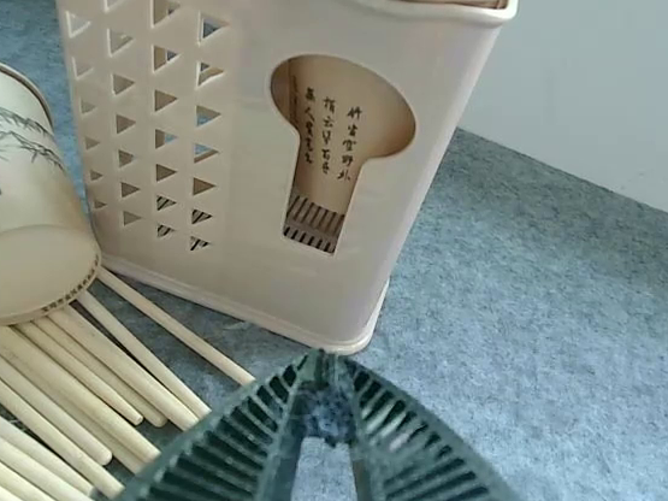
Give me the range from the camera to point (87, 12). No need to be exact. 180 mm
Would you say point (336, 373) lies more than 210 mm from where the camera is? No
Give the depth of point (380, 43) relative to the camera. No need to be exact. 156 mm
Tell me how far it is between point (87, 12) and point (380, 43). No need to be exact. 97 mm
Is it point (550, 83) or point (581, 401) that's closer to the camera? Point (581, 401)
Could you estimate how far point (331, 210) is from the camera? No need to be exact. 211 mm
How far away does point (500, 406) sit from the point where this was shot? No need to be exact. 249 mm
